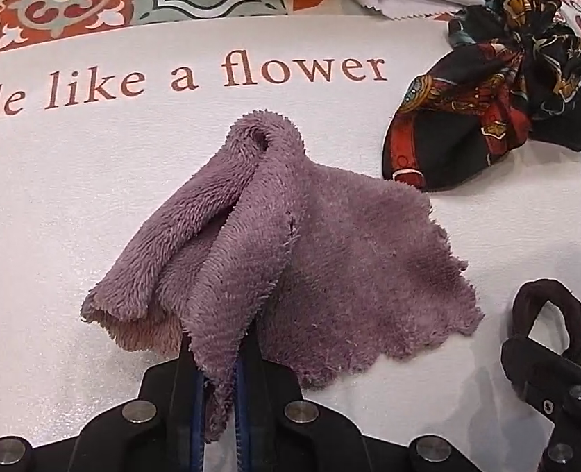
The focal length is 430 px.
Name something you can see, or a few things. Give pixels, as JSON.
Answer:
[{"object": "fluffy purple cloth", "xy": [293, 249]}, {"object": "ring", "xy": [554, 313]}]

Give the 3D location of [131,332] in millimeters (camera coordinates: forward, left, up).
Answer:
(120, 47, -29)

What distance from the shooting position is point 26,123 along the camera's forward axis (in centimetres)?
18.0

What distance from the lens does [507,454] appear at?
153 millimetres

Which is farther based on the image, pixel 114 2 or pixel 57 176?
pixel 114 2

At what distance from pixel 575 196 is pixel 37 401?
28.9cm

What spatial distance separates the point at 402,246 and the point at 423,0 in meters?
0.196

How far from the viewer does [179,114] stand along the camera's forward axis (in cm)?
19.2

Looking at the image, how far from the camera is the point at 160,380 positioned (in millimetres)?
88

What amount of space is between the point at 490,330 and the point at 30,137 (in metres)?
0.234

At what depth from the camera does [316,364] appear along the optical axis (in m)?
0.149

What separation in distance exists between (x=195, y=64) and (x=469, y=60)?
0.473 ft

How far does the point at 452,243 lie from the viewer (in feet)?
0.610

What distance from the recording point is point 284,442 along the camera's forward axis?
0.075 metres

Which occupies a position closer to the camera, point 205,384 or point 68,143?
point 205,384

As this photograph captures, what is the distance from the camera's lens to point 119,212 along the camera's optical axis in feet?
0.556

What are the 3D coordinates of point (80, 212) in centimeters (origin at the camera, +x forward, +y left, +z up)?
(16.7, 8.9, 1.0)

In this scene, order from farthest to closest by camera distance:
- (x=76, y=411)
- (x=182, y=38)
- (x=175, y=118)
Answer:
(x=182, y=38)
(x=175, y=118)
(x=76, y=411)
